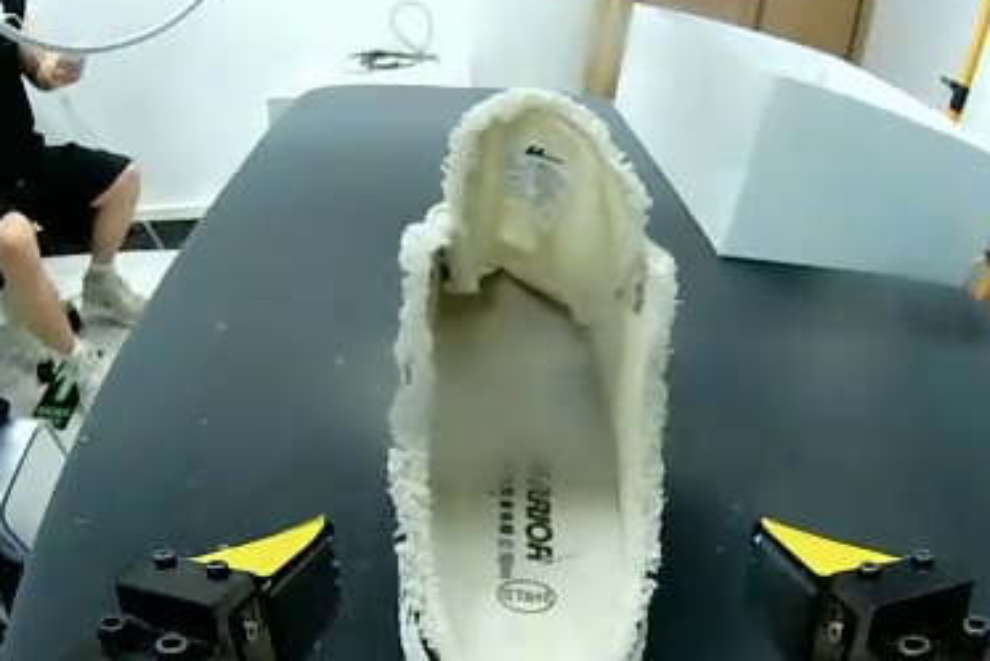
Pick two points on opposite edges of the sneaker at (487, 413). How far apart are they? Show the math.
Actual span ≈ 7.9 cm
Edges: (391, 407), (664, 424)
Apparent span = √((664 - 391)² + (424 - 407)²) = 274 px
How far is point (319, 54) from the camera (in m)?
1.323
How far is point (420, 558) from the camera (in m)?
0.133
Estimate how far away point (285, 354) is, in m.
0.258
